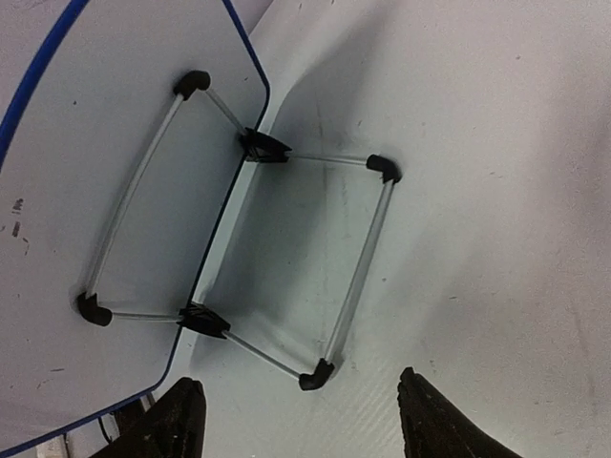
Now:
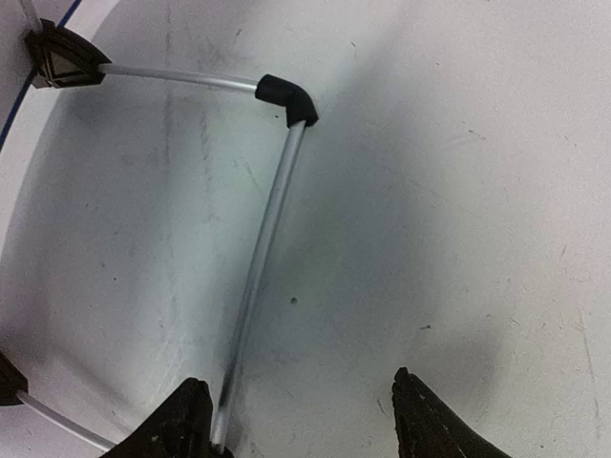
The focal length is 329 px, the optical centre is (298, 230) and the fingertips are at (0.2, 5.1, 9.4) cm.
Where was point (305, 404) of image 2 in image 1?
[383, 338]
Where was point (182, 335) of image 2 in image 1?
[327, 299]
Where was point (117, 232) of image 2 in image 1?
[295, 244]
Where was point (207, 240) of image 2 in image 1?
[344, 248]
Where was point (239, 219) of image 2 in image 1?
[360, 236]
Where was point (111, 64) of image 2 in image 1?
[291, 151]
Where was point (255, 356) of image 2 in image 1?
[361, 310]
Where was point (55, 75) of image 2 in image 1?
[259, 156]
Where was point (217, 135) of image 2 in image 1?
[351, 190]
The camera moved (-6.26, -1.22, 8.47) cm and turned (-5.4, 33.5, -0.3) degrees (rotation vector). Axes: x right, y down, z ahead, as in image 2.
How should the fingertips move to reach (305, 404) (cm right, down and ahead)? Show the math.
In image 1: (383, 338)
Lens distortion: large, but it mostly cancels out here
With the camera's turn undone = (383, 338) rotated by (5.4, -33.5, 0.3) degrees = (184, 306)
Shift in x = 184 - 305 = -121 px
Pixels from centre = 184 - 298 = -114 px
Depth = (focal length · move right - pixels from centre · move ahead) / shift = (329 · (-6.26) - (-114) · 8.47) / (-121) = (-2059.54 - (-965.58)) / (-121) = -1093.96 / (-121) = 9.0 cm
Right of the camera ≈ 0.2 cm
Down from the camera ≈ 5.3 cm
Offset = (right, down, depth) - fingertips = (0.2, 5.3, 9.0) - (0.2, 5.1, 9.4) = (0.0, 0.2, -0.4) cm
If I closed now, would that point be between the fingertips? yes
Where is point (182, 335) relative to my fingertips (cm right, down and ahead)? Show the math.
In image 1: (327, 299)
Lens distortion: too large to triangulate
Depth ≈ 10.9 cm
Right of the camera ≈ -4.1 cm
Down from the camera ≈ 3.8 cm
Offset = (right, down, depth) - fingertips = (-4.1, 3.8, 10.9) - (0.2, 5.1, 9.4) = (-4.3, -1.3, 1.5) cm
If I closed now, would that point be between the fingertips? no
